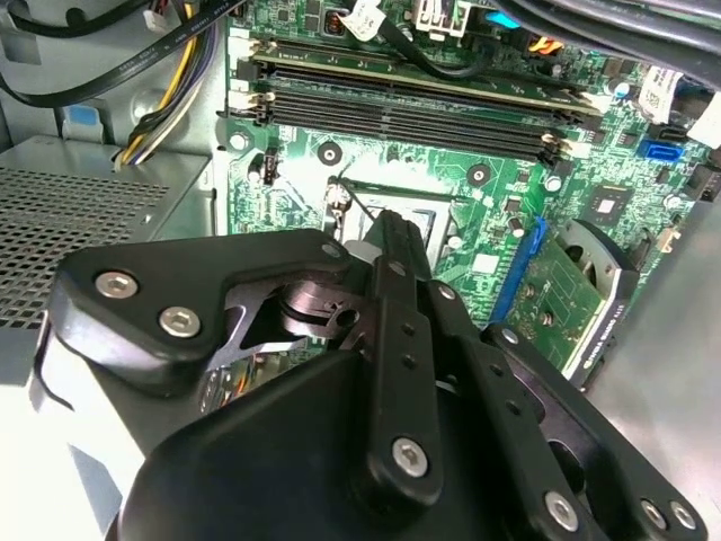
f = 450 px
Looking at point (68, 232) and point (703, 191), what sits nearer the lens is point (68, 232).
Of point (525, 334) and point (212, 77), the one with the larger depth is point (525, 334).
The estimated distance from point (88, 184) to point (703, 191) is 28.6 cm.
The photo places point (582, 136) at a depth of 21.3 cm.
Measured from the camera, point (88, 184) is 18.7 cm away.
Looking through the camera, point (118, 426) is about 6.6 cm away.
